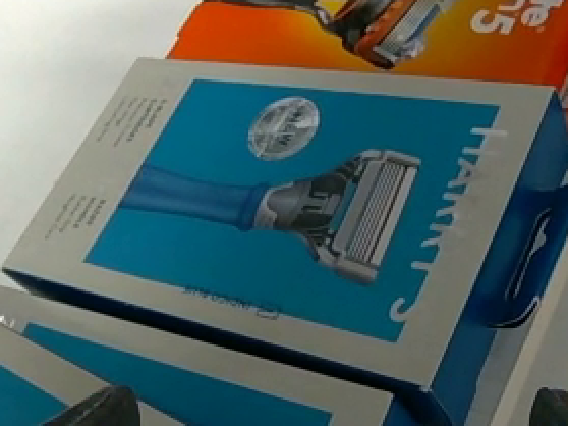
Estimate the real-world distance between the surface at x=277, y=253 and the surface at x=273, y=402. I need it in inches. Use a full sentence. The estimated distance from the surface at x=273, y=402 to the surface at x=277, y=253 is 2.1 in.
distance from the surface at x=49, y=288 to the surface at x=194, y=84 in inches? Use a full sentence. As the crow flies, the surface at x=49, y=288 to the surface at x=194, y=84 is 3.9 in.
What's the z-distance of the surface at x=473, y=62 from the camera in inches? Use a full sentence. The surface at x=473, y=62 sits 11.5 in from the camera.
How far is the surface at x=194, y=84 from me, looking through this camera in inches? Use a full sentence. The surface at x=194, y=84 is at a depth of 13.2 in.
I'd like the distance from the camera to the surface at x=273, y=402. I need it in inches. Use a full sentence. The depth of the surface at x=273, y=402 is 9.1 in.
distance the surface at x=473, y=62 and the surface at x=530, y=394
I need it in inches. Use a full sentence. From the surface at x=473, y=62 to the surface at x=530, y=394 it is 5.0 in.
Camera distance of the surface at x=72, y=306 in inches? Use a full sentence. The camera is separated from the surface at x=72, y=306 by 12.1 in.
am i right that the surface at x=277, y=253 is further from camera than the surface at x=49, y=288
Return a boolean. false
